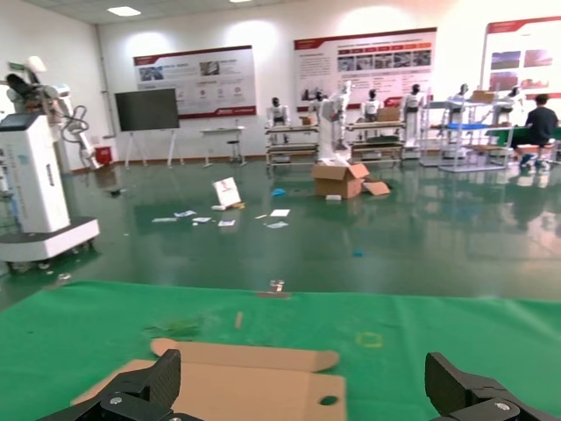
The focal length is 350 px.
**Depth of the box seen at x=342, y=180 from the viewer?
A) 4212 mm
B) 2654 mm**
A

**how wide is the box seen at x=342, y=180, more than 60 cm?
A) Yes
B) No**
B

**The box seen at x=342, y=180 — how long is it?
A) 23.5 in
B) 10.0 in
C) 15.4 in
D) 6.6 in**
A

